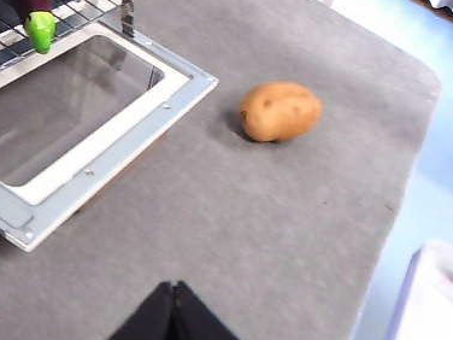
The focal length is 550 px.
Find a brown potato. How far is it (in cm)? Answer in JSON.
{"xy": [280, 111], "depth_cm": 55.8}
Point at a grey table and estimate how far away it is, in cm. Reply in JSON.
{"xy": [259, 226], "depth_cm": 51.0}
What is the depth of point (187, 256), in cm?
46.2
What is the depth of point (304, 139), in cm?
62.0
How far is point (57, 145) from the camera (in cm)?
49.7
